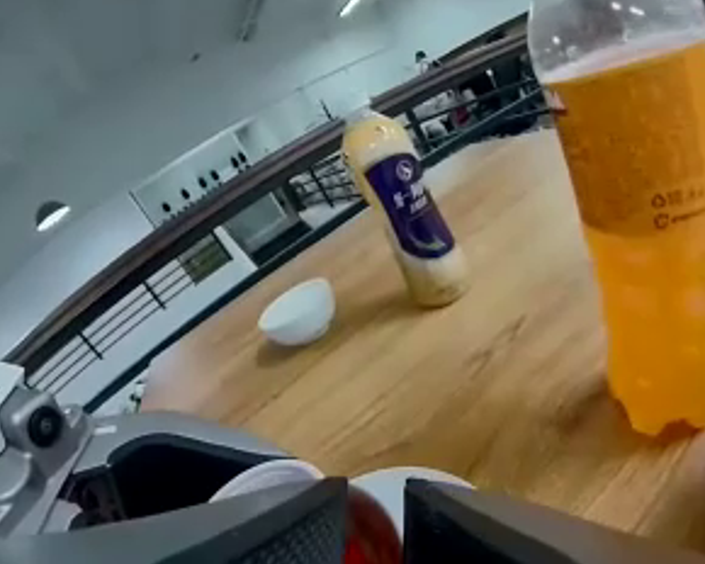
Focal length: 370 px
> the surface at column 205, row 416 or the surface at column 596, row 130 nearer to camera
The surface at column 596, row 130
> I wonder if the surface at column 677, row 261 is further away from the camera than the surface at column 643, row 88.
Yes
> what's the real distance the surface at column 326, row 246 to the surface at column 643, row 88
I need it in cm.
75.6 centimetres
